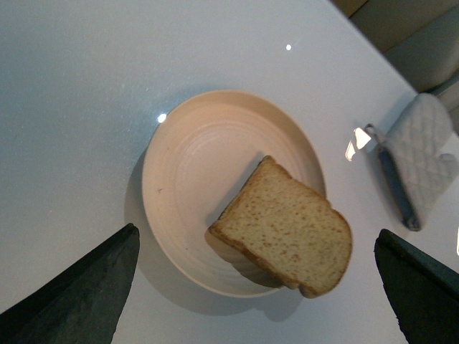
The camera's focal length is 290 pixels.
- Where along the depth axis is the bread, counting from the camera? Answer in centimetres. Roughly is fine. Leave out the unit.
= 30
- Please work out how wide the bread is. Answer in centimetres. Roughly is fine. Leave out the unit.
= 14
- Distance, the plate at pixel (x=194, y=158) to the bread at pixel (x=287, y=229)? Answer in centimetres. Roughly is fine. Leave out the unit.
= 13
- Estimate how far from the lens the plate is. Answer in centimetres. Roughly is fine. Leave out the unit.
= 32
